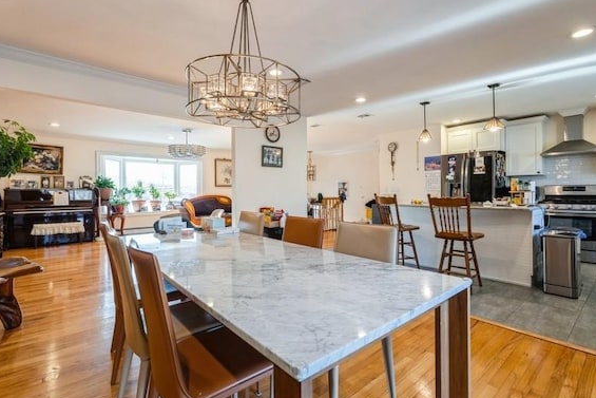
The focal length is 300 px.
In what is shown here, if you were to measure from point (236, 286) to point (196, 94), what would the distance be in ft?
9.87

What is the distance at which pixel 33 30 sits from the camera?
94.2 inches

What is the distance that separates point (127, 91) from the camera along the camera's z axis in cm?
331

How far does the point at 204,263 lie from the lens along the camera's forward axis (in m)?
1.53

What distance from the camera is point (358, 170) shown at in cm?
884

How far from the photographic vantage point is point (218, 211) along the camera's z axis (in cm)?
328

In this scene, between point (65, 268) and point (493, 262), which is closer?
point (493, 262)

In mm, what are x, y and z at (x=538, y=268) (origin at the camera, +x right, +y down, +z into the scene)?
(2717, 788, 3358)

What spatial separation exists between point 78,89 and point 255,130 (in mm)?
2005

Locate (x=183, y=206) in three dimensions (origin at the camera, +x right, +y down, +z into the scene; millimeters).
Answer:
(-2621, 176, 7026)

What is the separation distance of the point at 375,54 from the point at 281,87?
49.1 inches

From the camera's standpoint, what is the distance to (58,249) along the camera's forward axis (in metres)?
5.63

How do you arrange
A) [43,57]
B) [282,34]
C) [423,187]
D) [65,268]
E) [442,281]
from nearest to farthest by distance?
[442,281], [282,34], [43,57], [65,268], [423,187]

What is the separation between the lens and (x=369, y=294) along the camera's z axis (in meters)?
1.06

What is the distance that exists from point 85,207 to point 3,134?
4.03 meters

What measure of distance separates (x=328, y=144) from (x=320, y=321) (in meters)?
7.49

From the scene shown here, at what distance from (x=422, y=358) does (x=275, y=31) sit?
2566 mm

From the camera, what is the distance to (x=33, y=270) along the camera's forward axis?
8.57 feet

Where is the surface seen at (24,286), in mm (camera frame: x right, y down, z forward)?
(-3142, 1012, 3558)

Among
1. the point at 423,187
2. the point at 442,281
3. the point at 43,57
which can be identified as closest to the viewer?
the point at 442,281

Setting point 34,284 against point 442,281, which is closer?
point 442,281

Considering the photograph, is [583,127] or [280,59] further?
[583,127]

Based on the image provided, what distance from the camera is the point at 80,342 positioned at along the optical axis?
2.25m
